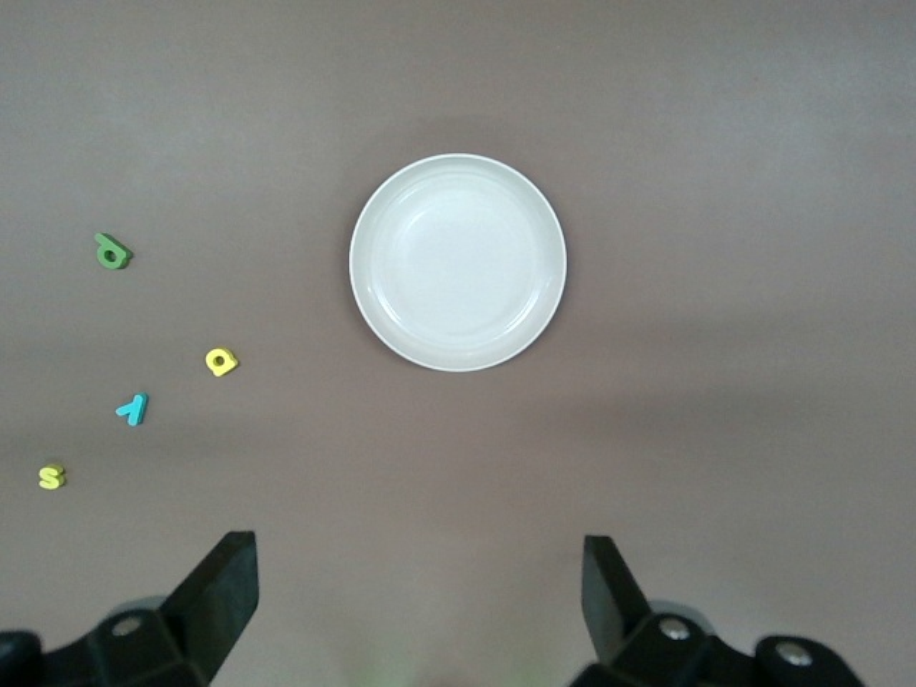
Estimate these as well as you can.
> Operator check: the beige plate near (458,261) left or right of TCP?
Right.
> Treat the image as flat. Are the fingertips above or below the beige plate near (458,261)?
Below.
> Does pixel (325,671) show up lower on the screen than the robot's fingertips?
Yes.
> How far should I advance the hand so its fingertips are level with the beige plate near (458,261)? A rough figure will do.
38 cm.
